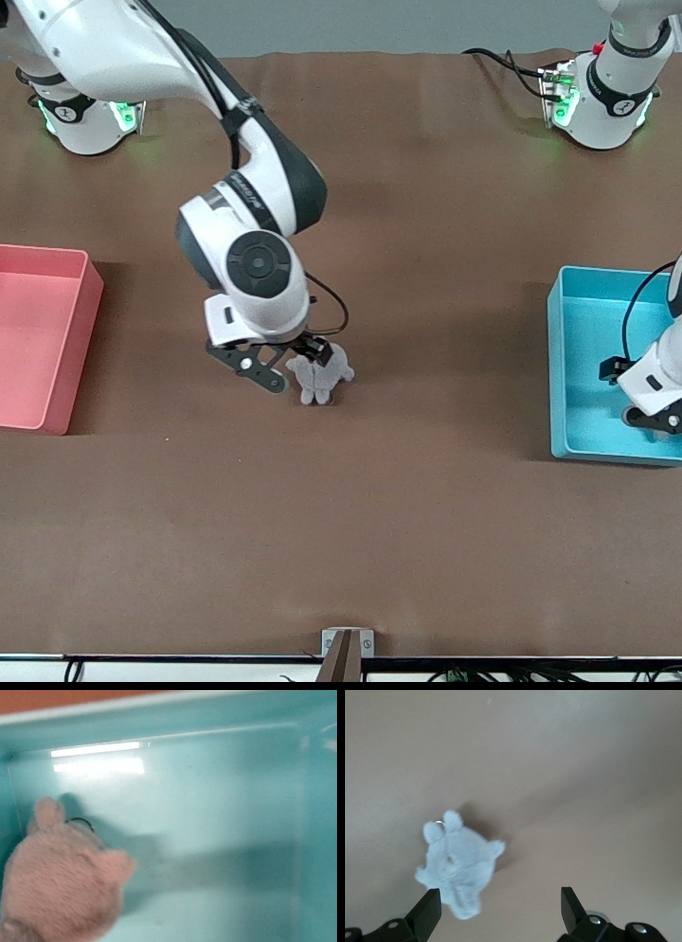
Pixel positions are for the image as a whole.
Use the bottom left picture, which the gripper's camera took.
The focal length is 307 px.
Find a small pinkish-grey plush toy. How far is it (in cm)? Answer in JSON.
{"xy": [59, 890], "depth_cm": 18.3}
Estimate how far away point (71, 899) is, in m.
0.18
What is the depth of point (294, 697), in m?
0.15
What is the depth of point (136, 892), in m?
0.26
